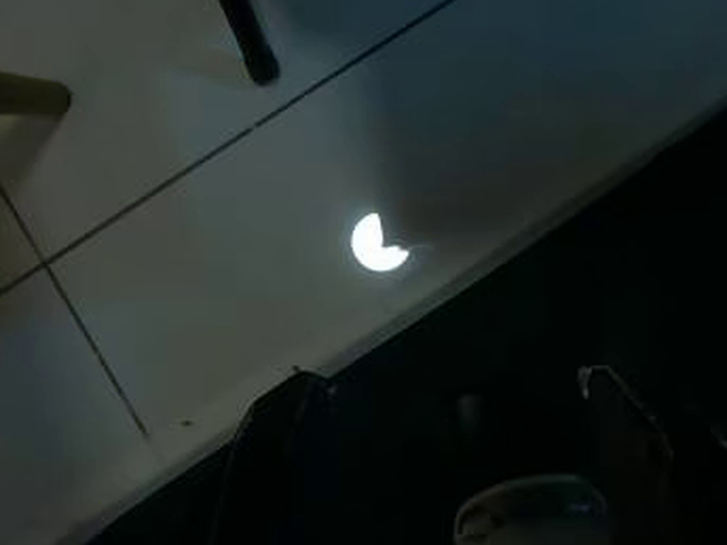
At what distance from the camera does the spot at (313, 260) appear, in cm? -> 71.7 cm
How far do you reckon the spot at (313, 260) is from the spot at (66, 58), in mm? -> 274 mm
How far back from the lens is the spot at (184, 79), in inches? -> 28.5 in
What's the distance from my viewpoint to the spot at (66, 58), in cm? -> 73.3 cm
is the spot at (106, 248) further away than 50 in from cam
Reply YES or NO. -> NO
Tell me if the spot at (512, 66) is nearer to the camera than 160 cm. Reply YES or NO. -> YES
